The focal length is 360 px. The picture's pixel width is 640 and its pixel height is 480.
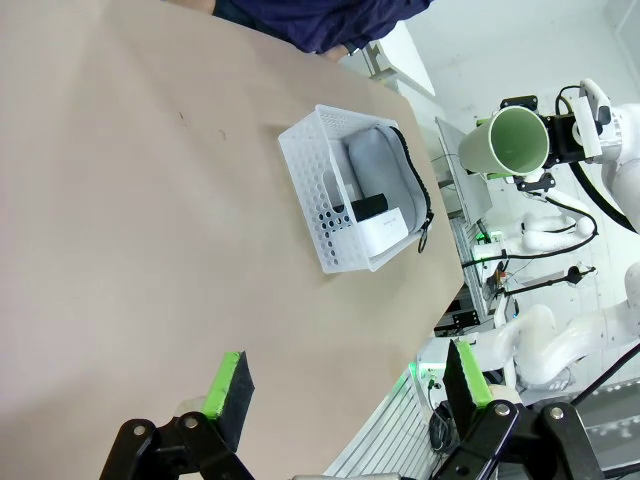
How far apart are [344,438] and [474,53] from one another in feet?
9.367

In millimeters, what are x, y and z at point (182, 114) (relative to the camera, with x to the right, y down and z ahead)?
(-143, -136, 343)

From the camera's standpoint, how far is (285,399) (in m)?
0.364

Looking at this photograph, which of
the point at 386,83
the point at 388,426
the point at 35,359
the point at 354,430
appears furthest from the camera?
the point at 386,83

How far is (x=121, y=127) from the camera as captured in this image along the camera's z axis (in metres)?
0.281

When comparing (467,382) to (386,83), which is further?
(386,83)

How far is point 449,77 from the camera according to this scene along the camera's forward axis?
2542mm

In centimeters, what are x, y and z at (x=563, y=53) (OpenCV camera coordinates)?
(180.4, -142.1, 198.8)

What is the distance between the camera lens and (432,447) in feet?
3.090

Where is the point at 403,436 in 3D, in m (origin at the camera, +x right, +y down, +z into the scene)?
(0.211, 0.483, 0.816)

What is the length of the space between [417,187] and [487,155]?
0.583 ft

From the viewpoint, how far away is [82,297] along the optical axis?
22.6 cm

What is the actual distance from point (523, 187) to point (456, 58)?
2.537m

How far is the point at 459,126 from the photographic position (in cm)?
261.5

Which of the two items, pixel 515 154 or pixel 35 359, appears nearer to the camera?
pixel 35 359

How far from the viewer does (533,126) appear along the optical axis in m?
0.394

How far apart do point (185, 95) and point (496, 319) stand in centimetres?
197.5

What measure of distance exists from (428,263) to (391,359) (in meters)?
0.314

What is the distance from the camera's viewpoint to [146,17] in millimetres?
321

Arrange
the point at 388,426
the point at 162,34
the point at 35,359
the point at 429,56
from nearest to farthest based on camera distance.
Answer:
the point at 35,359
the point at 162,34
the point at 388,426
the point at 429,56

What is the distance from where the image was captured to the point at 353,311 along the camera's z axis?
0.509m

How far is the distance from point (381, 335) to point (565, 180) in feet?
8.085

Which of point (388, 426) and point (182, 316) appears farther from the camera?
point (388, 426)
